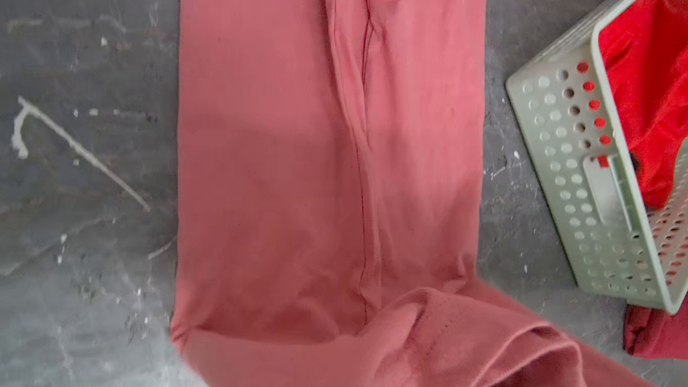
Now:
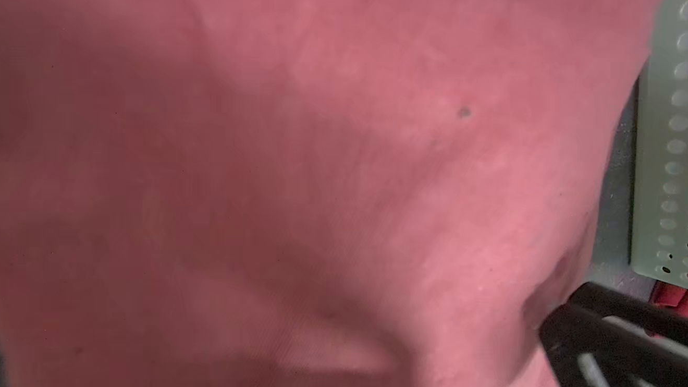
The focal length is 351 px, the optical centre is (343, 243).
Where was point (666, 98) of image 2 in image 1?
[546, 162]
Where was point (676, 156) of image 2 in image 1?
[565, 196]
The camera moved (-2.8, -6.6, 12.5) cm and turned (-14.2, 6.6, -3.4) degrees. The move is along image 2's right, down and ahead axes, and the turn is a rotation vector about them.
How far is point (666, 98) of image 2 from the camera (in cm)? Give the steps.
Match in image 1: (546, 162)
Lens distortion: small, but non-square pixels can throw off triangulation
Estimated depth ≈ 20.5 cm
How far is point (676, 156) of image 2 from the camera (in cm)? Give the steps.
Match in image 1: (565, 196)
Lens distortion: small
With the camera's turn undone = (565, 196) rotated by (14.2, -6.6, 3.4) degrees = (528, 121)
Disparity in x = 528 - 676 = -148 px
Pixels from centre = 528 - 343 = 185 px
Depth = (focal length * move right - pixels from centre * move ahead) / disparity = (351 * (-2.8) - 185 * 12.5) / (-148) = (-982.8 - 2312.5) / (-148) = -3295.3 / (-148) = 22.3 cm
